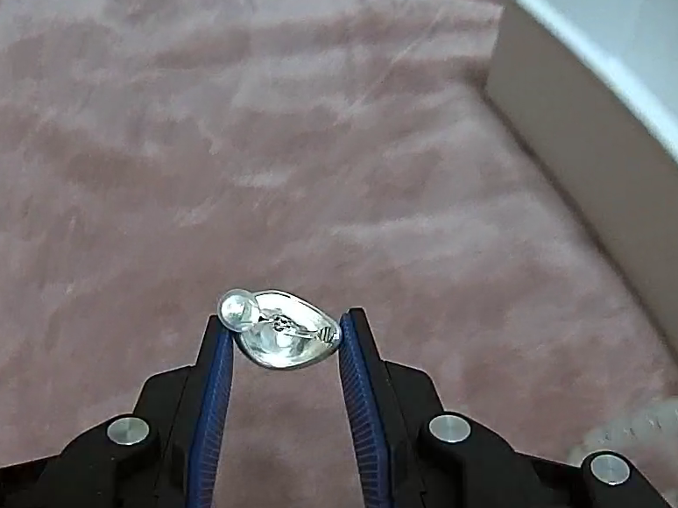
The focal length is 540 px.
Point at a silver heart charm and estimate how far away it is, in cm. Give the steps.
Pixel: (279, 328)
Edge pixels: (277, 368), (280, 291)
Size in the image = √((280 - 277)² + (368 - 291)²) = 77 px
Real size ≈ 1.8 cm
Depth = focal length × real size / size in the image = 540 × 1.8 / 77 = 12.6 cm
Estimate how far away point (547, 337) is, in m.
0.24
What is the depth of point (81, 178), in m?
0.30
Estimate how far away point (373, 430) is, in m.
0.08
